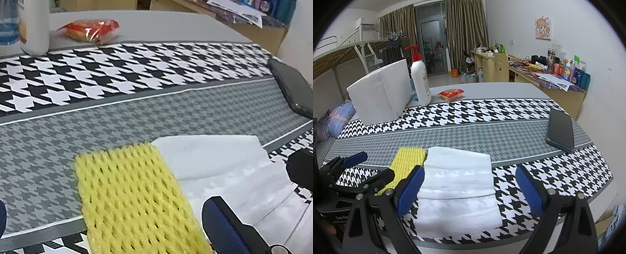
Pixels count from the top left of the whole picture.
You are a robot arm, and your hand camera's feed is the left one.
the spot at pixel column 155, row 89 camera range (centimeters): 28
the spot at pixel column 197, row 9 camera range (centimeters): 73
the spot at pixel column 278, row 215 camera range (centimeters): 18
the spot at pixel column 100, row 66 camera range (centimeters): 29
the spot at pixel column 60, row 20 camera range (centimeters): 38
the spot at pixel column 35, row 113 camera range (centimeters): 20
